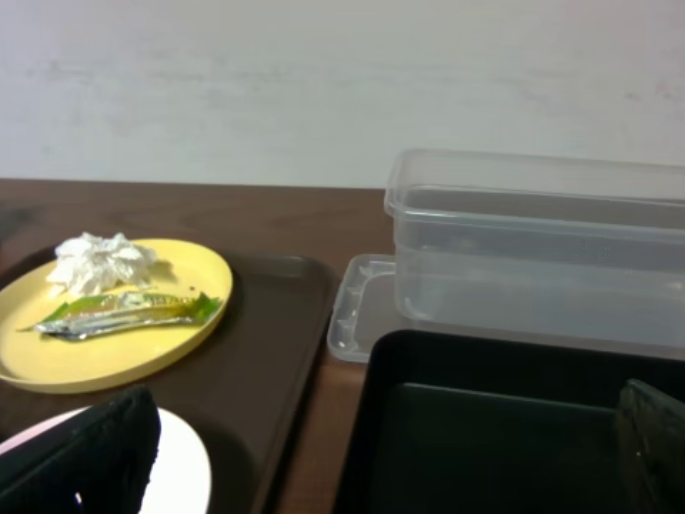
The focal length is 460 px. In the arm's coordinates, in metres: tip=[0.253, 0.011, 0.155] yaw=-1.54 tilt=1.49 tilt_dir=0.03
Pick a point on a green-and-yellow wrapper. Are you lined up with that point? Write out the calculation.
Green-and-yellow wrapper: pixel (100, 314)
Where the gripper would land if lowered straight down: below the picture
Error right in the picture ~ -0.215 m
Error up in the picture ~ 0.219 m
Picture right, in the arm's axes = (cos(yaw), sin(yaw)) = (cos(-1.54), sin(-1.54)) = (0.031, -1.000)
Picture up, in the arm's axes = (-sin(yaw), cos(yaw)) = (1.000, 0.031)
Move = error right * picture right + error up * picture up = -0.215 * (0.031, -1.000) + 0.219 * (1.000, 0.031) = (0.212, 0.222) m
Target = tip + move = (0.253, 0.011) + (0.212, 0.222) = (0.465, 0.233) m
Distance to move = sqrt(0.212**2 + 0.222**2) = 0.307 m
Lined up (within 0.02 m)? 0.307 >= 0.02, so no
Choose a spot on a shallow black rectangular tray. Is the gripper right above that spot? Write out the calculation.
Shallow black rectangular tray: pixel (484, 436)
Where the gripper would land if lowered straight down: below the picture
Error right in the picture ~ 0.064 m
Error up in the picture ~ 0.128 m
Picture right, in the arm's axes = (cos(yaw), sin(yaw)) = (cos(-1.54), sin(-1.54)) = (0.031, -1.000)
Picture up, in the arm's axes = (-sin(yaw), cos(yaw)) = (1.000, 0.031)
Move = error right * picture right + error up * picture up = 0.064 * (0.031, -1.000) + 0.128 * (1.000, 0.031) = (0.130, -0.060) m
Target = tip + move = (0.253, 0.011) + (0.130, -0.060) = (0.383, -0.049) m
Distance to move = sqrt(0.130**2 + (-0.060)**2) = 0.143 m
Lined up (within 0.02 m)? 0.143 >= 0.02, so no
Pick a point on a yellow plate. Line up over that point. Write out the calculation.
Yellow plate: pixel (46, 364)
Where the gripper would land if lowered straight down: below the picture
Error right in the picture ~ -0.235 m
Error up in the picture ~ 0.175 m
Picture right, in the arm's axes = (cos(yaw), sin(yaw)) = (cos(-1.54), sin(-1.54)) = (0.031, -1.000)
Picture up, in the arm's axes = (-sin(yaw), cos(yaw)) = (1.000, 0.031)
Move = error right * picture right + error up * picture up = -0.235 * (0.031, -1.000) + 0.175 * (1.000, 0.031) = (0.168, 0.240) m
Target = tip + move = (0.253, 0.011) + (0.168, 0.240) = (0.421, 0.251) m
Distance to move = sqrt(0.168**2 + 0.240**2) = 0.293 m
Lined up to begin with (within 0.02 m)? 0.293 >= 0.02, so no
